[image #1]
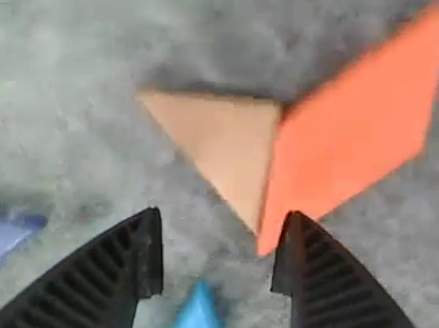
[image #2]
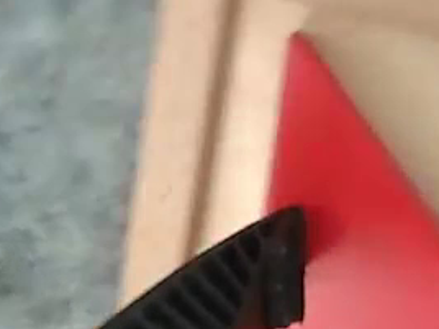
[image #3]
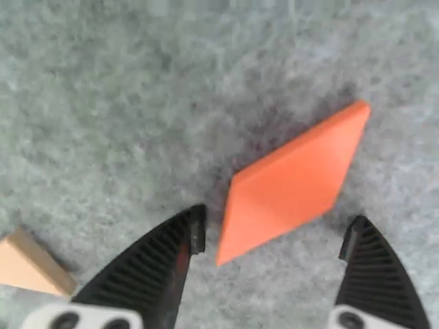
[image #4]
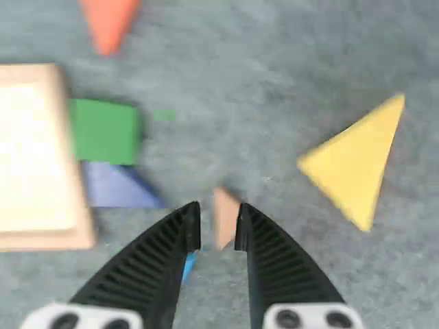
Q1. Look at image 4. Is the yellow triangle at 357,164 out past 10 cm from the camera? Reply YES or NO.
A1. YES

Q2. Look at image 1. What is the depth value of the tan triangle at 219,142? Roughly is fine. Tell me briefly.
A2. Depth: 14 cm.

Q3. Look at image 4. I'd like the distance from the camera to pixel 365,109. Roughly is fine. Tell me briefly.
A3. 19 cm, roughly.

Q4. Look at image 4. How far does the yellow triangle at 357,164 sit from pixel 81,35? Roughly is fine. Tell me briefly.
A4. Just about 19 cm.

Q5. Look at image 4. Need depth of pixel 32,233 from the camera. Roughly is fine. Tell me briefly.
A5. Its depth is about 22 cm.

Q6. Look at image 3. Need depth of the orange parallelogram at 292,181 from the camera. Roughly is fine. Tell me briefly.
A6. Maybe 11 cm.

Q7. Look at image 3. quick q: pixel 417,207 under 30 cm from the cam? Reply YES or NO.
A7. YES

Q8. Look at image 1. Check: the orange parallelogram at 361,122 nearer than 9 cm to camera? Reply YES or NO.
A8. NO

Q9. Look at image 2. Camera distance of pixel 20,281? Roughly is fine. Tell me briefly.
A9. Roughly 15 cm.

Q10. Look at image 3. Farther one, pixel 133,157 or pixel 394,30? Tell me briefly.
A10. I'd go with pixel 133,157.

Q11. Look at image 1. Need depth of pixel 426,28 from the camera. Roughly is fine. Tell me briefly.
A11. About 13 cm.

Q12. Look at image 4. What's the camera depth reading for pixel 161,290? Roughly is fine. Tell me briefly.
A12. Roughly 8 cm.

